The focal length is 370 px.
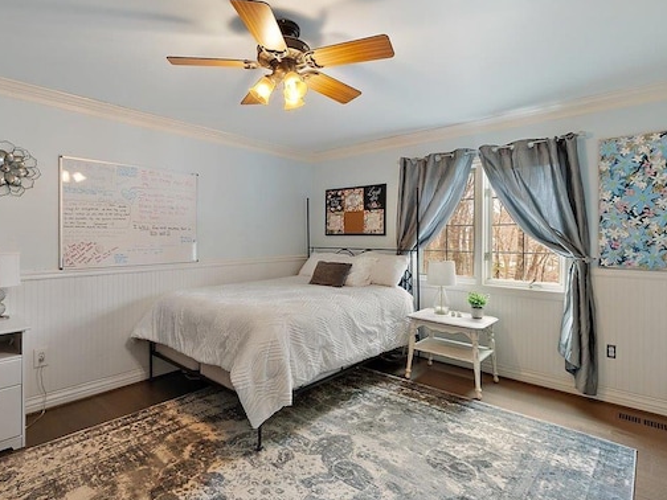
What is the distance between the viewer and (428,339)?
372cm

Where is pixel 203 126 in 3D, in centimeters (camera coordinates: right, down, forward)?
(-132, -125, 366)

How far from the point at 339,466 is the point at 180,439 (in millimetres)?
1036

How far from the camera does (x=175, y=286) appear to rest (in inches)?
142

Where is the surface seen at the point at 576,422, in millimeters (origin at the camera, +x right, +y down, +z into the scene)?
(1720, 1226, 2815)

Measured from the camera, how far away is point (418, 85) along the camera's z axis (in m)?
2.76

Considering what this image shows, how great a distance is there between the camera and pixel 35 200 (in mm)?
2712

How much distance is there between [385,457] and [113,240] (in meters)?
2.72

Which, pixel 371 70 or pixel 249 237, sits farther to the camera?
pixel 249 237

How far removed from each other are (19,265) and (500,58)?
345 centimetres

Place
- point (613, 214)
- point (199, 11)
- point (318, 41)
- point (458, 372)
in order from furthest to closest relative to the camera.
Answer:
1. point (458, 372)
2. point (613, 214)
3. point (318, 41)
4. point (199, 11)

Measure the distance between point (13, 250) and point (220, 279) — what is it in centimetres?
182

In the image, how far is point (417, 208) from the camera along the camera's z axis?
13.3 ft

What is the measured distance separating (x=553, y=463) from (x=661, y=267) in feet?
5.64

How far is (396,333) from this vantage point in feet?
11.6

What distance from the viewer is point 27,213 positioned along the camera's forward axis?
268cm

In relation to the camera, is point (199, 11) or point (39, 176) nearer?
point (199, 11)

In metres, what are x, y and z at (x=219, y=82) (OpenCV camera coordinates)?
(-0.83, -1.20, 2.60)

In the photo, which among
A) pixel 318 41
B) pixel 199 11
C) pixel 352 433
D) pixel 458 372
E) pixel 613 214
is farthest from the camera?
pixel 458 372

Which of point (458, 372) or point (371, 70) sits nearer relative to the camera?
point (371, 70)

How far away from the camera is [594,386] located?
3165 mm

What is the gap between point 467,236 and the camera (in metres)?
3.89

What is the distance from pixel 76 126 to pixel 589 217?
14.0 ft
